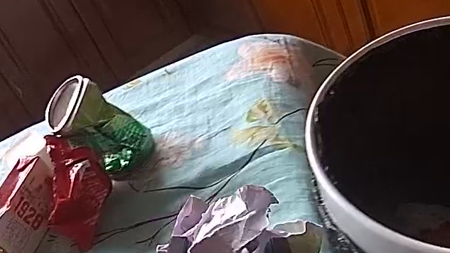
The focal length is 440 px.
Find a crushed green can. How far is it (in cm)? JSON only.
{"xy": [78, 112], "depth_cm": 29.2}
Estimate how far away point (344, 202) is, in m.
0.186
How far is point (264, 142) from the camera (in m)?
0.287
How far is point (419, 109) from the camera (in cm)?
28.8
